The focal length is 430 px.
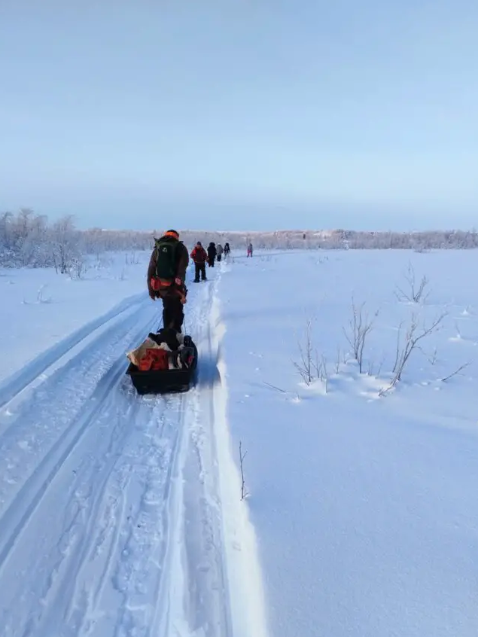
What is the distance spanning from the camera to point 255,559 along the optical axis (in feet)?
7.66

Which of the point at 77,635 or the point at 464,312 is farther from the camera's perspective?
the point at 464,312

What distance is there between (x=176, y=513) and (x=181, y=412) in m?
1.88

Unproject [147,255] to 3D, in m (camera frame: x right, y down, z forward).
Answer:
(-9.19, -6.27, 44.10)

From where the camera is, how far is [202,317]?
10.5m

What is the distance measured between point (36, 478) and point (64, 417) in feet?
3.86

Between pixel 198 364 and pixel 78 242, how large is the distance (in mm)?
37259

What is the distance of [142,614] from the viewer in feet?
7.21

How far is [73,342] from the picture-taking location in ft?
24.4

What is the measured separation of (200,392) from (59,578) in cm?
312

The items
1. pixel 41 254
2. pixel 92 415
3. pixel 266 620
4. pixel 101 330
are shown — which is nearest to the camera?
pixel 266 620

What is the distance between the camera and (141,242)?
80.1 metres

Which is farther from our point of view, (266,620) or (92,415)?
(92,415)

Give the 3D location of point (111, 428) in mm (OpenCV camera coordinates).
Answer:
(-1277, 1103, 4369)

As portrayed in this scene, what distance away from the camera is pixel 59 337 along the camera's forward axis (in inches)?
302

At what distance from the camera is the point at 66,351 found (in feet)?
22.9

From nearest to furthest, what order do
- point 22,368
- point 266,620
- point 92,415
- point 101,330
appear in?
point 266,620, point 92,415, point 22,368, point 101,330

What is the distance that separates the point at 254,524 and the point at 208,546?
33 centimetres

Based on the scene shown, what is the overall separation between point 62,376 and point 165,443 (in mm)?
2446

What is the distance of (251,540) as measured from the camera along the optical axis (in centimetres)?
252

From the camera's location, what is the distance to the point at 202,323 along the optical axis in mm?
9780

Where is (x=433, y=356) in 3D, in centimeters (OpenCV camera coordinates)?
(262, 51, 570)

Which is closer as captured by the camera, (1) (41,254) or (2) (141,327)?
(2) (141,327)
